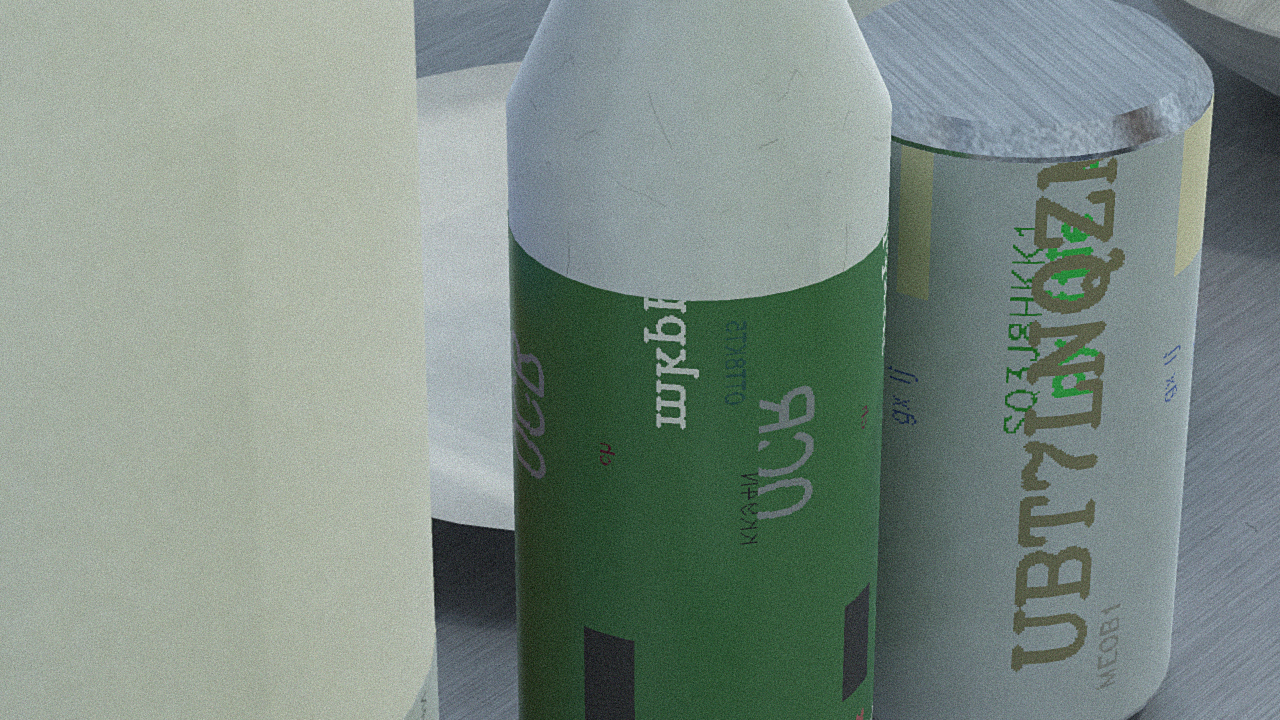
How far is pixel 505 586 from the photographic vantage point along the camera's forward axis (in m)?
0.698

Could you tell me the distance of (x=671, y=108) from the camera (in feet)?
1.779

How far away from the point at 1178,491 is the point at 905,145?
0.090 m

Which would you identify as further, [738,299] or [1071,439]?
[1071,439]

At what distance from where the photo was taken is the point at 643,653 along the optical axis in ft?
1.913

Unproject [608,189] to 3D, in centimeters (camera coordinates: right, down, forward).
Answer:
(-0.5, -2.5, 54.7)

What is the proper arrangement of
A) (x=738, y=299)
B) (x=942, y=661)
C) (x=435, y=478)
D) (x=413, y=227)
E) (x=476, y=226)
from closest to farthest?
(x=413, y=227) → (x=738, y=299) → (x=942, y=661) → (x=435, y=478) → (x=476, y=226)

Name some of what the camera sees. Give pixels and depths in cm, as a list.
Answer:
- can (1035, 354): 60.5 cm

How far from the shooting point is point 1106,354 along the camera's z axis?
609 millimetres

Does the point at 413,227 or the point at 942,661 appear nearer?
the point at 413,227

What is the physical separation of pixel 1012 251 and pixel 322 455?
0.261 m

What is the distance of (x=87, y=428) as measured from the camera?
13.17 inches

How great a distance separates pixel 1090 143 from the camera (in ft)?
1.935

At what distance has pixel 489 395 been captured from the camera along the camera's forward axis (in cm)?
75.5

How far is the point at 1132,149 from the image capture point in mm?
592

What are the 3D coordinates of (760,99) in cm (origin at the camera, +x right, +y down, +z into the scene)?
(1.8, -3.9, 54.3)

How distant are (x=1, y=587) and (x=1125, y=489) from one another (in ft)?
1.043

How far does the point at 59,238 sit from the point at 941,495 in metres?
0.315
